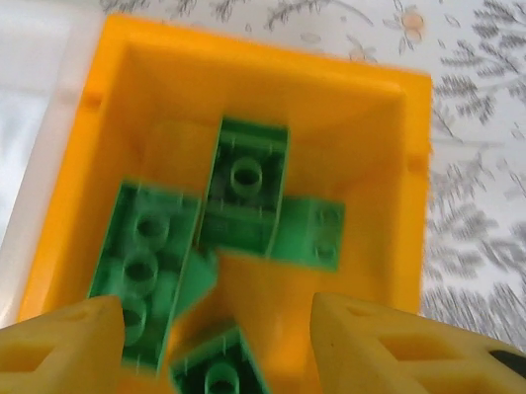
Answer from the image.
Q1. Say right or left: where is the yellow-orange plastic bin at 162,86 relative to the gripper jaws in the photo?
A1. Left

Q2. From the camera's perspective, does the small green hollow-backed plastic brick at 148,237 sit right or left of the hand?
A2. Left

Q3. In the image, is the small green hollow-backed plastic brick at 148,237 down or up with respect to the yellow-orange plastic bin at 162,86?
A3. Down

